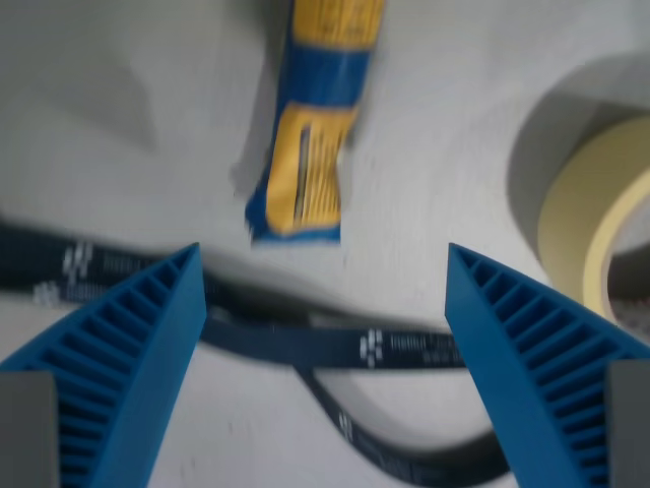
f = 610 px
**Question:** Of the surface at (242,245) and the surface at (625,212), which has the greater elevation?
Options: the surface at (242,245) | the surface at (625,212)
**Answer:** the surface at (625,212)

